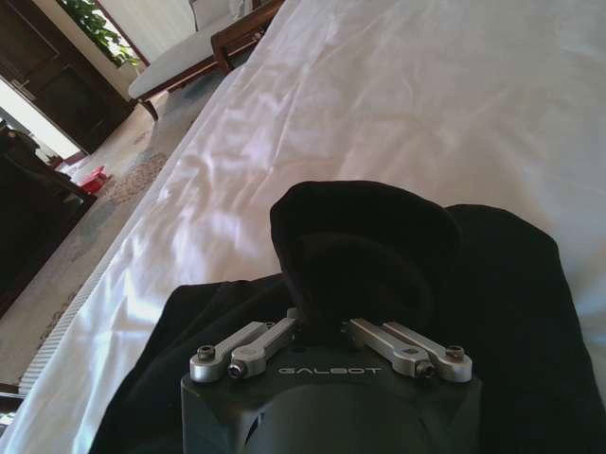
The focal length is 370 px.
checking depth order, the surface at (154, 267) or the shirt at (517, 283) nearer the camera? The shirt at (517, 283), I think.
How far does the camera sit from the surface at (524, 390)? Estimated at 18.8 centimetres.
Please estimate how far the surface at (194, 106) lies from the shirt at (517, 283). They're about 347.3 centimetres apart.
